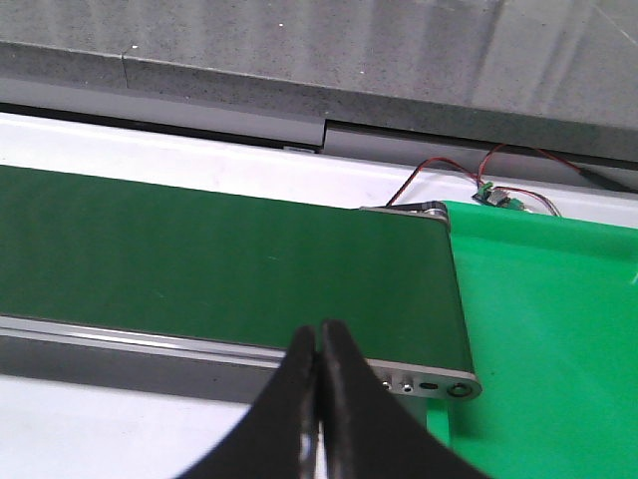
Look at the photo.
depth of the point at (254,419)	7.5 centimetres.
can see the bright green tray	Yes.
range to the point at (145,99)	55.1 centimetres.
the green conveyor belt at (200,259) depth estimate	35.3 centimetres.
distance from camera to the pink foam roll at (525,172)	Not found.
